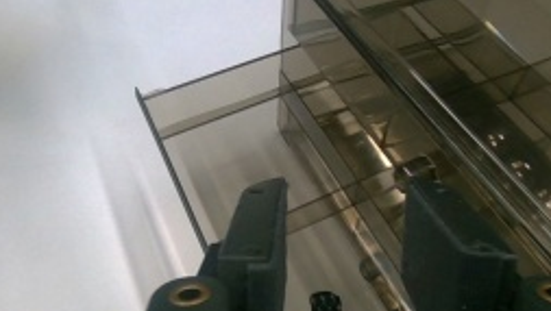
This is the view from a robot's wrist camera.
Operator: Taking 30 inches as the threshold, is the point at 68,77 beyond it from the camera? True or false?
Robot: False.
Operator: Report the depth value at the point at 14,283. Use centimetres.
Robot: About 21.4 centimetres.
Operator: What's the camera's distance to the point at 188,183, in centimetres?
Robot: About 25.4 centimetres.
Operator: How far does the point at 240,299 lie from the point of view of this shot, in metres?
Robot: About 0.066 metres.
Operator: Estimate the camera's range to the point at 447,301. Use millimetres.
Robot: About 72 millimetres.
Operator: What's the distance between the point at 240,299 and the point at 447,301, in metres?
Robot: About 0.032 metres.
